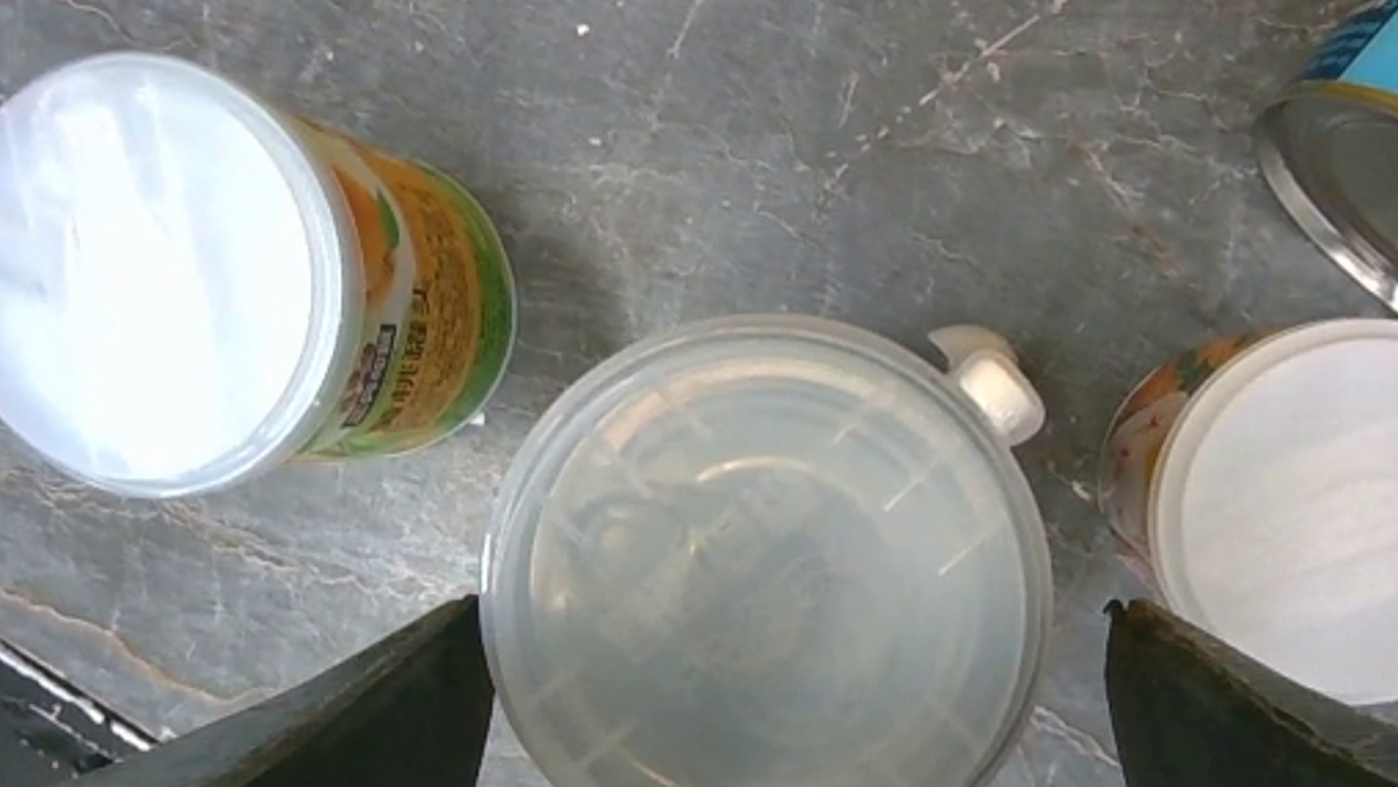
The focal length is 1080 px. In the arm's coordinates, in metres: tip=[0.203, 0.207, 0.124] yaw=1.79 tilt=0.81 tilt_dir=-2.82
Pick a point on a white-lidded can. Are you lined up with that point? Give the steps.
White-lidded can: at (1333, 491)
Where the gripper would land if lowered straight down: (795, 636)
Gap right in the picture ≈ 0.085 m
Gap up in the picture ≈ 0.019 m
Picture right, in the arm's axes = (cos(yaw), sin(yaw)) = (cos(1.79), sin(1.79)) = (-0.217, 0.976)
Picture up, in the arm's axes = (-sin(yaw), cos(yaw)) = (-0.976, -0.217)
Move = gap right × picture right + gap up × picture up = 0.085 × (-0.217, 0.976) + 0.019 × (-0.976, -0.217) = (-0.037, 0.079) m
New position = tip + move = (0.203, 0.207) + (-0.037, 0.079) = (0.166, 0.286) m
Length of the move = √((-0.037)² + 0.079²) = 0.087 m
Lined up (within 0.02 m)? 0.087 ≥ 0.02, so no
